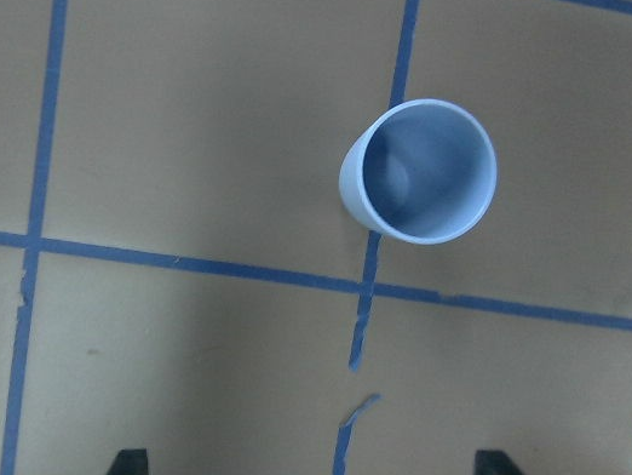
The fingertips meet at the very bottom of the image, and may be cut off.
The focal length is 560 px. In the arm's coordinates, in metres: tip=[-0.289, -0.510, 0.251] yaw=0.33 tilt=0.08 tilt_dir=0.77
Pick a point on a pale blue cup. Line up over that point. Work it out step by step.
Pale blue cup: at (418, 181)
Going straight down, the gripper lands at: (255, 317)
Error right in the picture ~ 0.121 m
Error up in the picture ~ 0.100 m
Picture right, in the arm's axes = (cos(yaw), sin(yaw)) = (cos(0.33), sin(0.33)) = (0.946, 0.324)
Picture up, in the arm's axes = (-sin(yaw), cos(yaw)) = (-0.324, 0.946)
Move = error right * picture right + error up * picture up = 0.121 * (0.946, 0.324) + 0.100 * (-0.324, 0.946) = (0.082, 0.134) m
Goal = tip + move = (-0.289, -0.510) + (0.082, 0.134) = (-0.207, -0.376) m
Length of the move = sqrt(0.082**2 + 0.134**2) = 0.157 m
Lined up before moving (within 0.02 m)? 0.157 >= 0.02, so no
